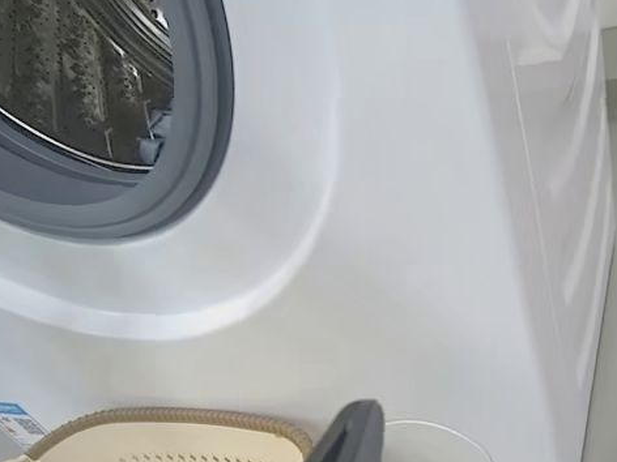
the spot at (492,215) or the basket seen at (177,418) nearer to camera The spot at (492,215) is nearer.
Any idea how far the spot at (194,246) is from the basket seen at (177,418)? roughly 18.1 centimetres
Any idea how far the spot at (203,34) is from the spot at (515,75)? 15.8 centimetres
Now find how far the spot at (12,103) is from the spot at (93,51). Close to 7.6 centimetres.
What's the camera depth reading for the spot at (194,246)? The spot at (194,246) sits about 46.8 centimetres away.
